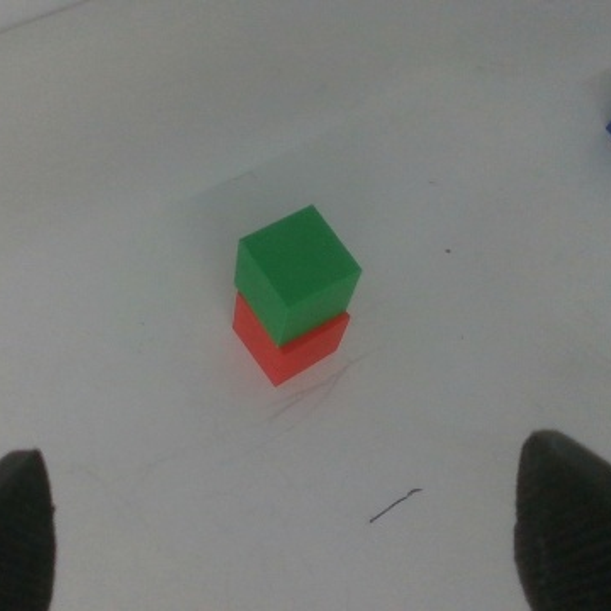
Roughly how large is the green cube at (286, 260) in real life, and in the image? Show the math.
Actual span ≈ 6.6 cm
Opposite edges: (264, 227), (327, 320)
Apparent span = √((327 - 264)² + (320 - 227)²) = 112 px
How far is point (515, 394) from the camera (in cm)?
50.2
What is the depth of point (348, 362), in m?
0.506
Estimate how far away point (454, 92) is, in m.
0.632
